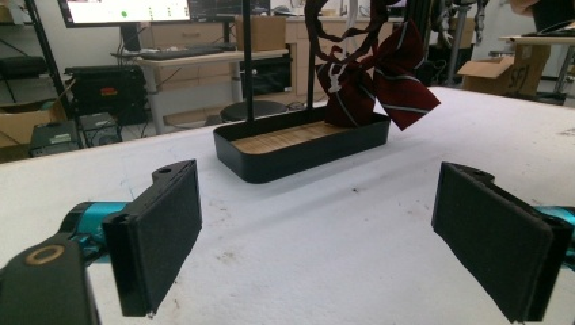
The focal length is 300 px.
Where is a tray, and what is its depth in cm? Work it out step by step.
Location: (274, 141)
Opposite edges: (220, 158), (388, 126)
Span in pixels = √((388 - 220)² + (158 - 126)²) = 171 px
Real span ≈ 19.8 cm
Distance = focal length × real span / span in pixels = 300 × 19.8 / 171 = 34.7 cm
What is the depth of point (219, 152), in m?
0.32
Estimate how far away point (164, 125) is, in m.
1.79
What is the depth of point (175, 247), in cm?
7.7
